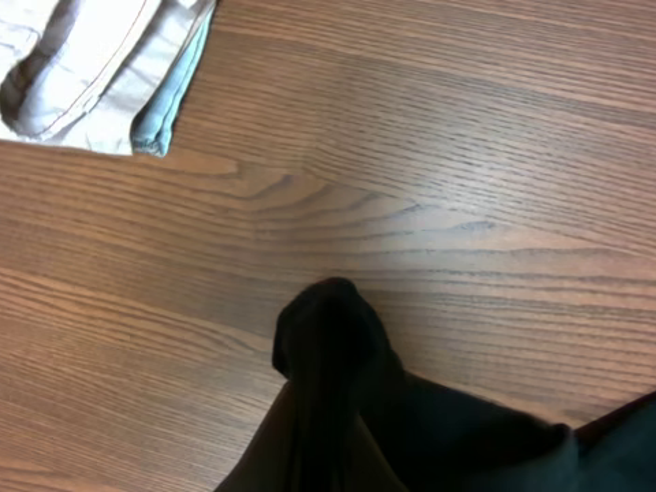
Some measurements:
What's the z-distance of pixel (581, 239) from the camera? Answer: It's 309 mm away.
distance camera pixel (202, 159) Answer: Approximately 322 mm.
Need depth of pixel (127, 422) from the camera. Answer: Pixel (127, 422) sits about 353 mm away.
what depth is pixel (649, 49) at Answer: It's roughly 291 mm from the lens.
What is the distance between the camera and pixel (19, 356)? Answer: Maybe 354 mm.
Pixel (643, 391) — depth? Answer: 317 mm, roughly.
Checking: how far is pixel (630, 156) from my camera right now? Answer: Close to 300 mm.
